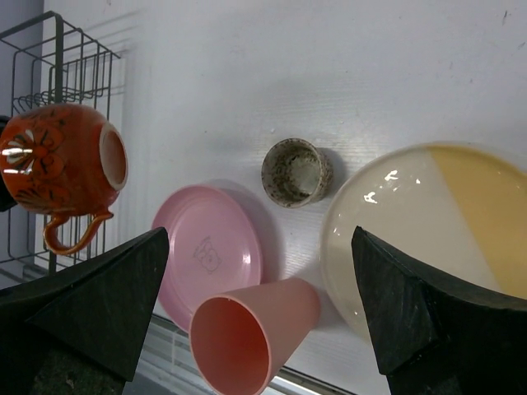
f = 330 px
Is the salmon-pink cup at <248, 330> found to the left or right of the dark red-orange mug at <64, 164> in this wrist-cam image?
right
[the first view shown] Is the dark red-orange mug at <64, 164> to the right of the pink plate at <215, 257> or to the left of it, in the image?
left
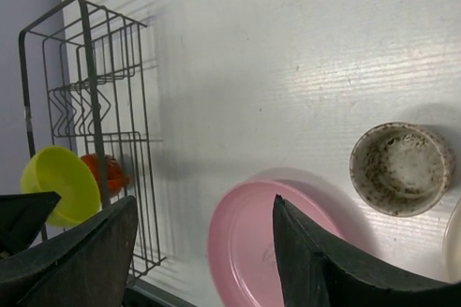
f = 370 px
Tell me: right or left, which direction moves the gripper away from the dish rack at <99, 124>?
right
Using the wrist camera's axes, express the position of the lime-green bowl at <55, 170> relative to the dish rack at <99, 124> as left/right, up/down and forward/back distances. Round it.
left 2 inches, then down 2 inches, then back 0 inches
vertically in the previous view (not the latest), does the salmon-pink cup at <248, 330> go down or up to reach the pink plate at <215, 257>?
up
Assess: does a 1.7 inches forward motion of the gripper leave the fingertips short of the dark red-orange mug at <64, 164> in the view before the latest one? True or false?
true
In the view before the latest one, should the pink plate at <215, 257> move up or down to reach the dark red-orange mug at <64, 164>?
up
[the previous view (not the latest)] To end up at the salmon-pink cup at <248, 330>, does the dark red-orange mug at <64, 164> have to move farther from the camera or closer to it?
farther
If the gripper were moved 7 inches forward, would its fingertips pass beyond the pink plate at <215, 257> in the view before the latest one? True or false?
true
